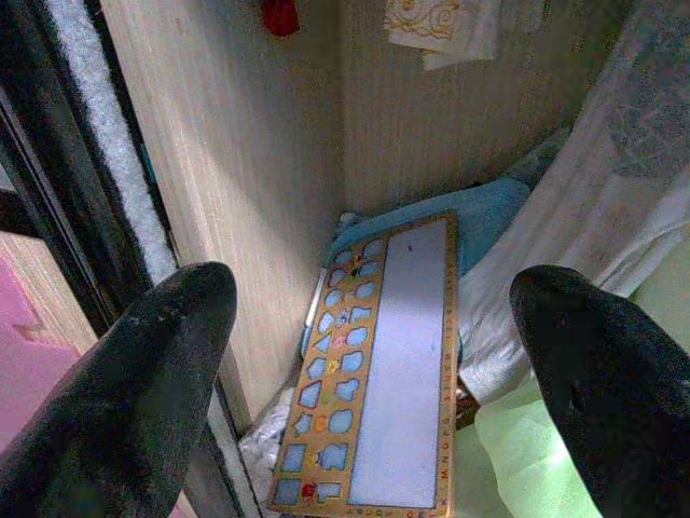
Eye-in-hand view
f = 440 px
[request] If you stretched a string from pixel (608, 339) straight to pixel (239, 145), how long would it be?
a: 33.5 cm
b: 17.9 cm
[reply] a
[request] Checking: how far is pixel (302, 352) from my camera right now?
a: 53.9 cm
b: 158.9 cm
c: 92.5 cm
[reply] a
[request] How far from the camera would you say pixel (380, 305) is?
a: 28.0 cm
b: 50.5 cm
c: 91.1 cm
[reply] b
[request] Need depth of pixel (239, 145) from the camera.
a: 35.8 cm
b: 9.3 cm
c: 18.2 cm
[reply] a
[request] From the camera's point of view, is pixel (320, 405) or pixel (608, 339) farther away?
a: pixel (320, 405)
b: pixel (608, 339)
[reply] a
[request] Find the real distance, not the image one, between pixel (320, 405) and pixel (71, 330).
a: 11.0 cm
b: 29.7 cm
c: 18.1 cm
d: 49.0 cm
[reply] b
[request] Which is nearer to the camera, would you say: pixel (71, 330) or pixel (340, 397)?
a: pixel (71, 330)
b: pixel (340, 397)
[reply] a
